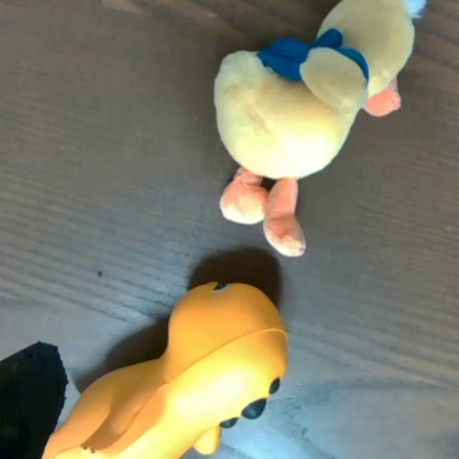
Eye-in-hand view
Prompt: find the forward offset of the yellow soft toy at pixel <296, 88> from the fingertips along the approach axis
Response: 5.5 inches

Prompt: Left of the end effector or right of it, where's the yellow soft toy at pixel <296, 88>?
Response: right

